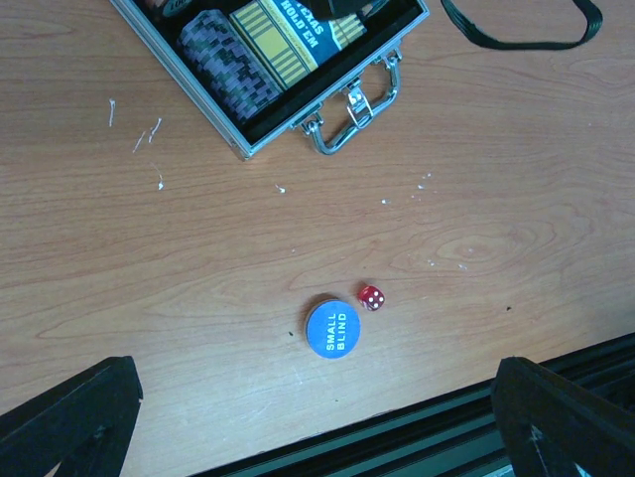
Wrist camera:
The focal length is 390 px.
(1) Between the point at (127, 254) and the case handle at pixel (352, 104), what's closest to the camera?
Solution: the point at (127, 254)
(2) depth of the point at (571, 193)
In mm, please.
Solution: roughly 432 mm
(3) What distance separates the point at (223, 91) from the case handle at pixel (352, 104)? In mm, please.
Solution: roughly 106 mm
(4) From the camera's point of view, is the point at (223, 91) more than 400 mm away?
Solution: no
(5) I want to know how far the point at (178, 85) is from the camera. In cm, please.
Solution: roughly 28.7 cm
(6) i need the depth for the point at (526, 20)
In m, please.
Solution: roughly 0.412 m
